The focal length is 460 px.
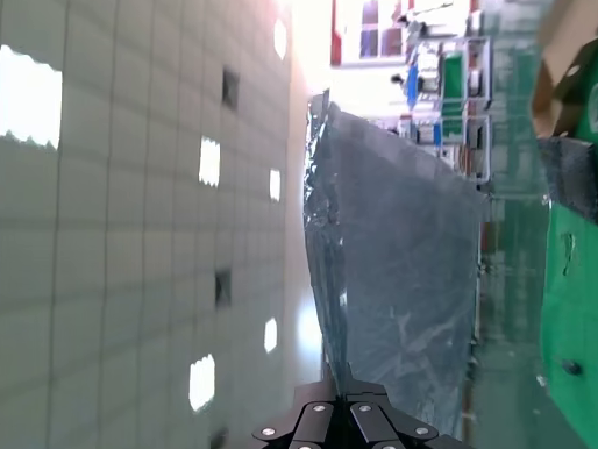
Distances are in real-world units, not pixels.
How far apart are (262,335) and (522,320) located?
4268 mm

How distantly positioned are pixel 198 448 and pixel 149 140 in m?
3.817

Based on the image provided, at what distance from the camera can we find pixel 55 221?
3.578 metres

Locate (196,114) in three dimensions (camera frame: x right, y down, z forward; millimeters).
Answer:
(-1233, -1323, 5504)

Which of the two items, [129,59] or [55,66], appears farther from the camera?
[129,59]

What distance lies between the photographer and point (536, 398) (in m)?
4.099

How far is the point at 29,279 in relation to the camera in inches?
133.14

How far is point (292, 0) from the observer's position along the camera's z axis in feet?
27.755

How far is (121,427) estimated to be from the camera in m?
4.390

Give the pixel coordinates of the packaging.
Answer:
[392, 284]

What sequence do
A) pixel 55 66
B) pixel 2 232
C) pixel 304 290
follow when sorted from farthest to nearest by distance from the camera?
1. pixel 304 290
2. pixel 55 66
3. pixel 2 232

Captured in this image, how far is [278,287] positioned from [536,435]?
5038 mm

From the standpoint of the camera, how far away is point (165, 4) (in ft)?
15.867

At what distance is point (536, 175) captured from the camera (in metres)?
4.240

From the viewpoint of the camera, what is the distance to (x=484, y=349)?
6645 mm

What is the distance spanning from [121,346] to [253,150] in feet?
12.293

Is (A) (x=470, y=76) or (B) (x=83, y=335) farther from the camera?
(A) (x=470, y=76)

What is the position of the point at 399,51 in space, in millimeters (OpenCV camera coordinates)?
(1759, -3017, 7797)
